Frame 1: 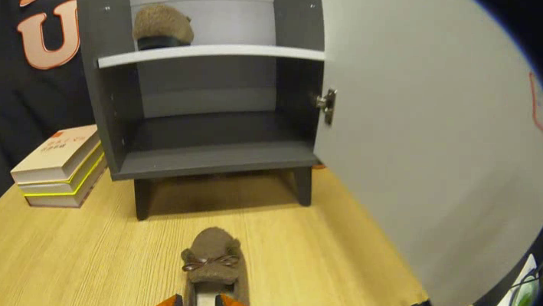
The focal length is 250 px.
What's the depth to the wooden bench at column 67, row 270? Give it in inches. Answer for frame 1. 9.8
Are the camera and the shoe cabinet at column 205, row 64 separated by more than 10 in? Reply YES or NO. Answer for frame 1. YES
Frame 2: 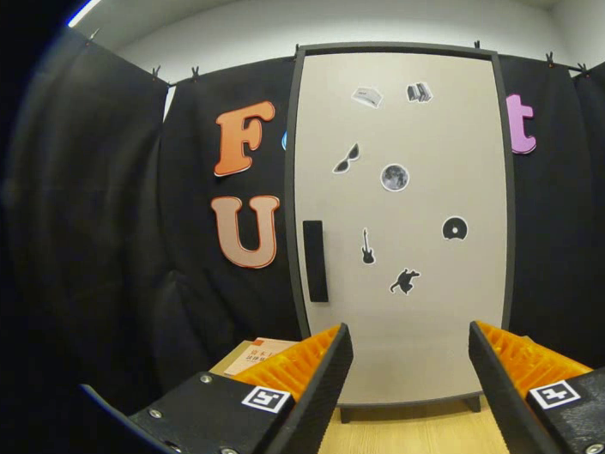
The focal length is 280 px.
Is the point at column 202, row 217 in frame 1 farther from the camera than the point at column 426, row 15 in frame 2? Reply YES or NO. NO
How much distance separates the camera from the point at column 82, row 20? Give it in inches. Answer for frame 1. 8.6
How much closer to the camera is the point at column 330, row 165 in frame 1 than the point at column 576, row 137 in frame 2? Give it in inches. 10.9
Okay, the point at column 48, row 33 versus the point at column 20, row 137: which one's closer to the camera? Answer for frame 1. point at column 48, row 33
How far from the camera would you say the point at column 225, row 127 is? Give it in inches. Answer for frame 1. 21.3
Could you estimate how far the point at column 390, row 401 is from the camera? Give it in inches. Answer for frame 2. 18.5
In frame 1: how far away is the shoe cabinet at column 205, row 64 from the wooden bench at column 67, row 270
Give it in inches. 23.3
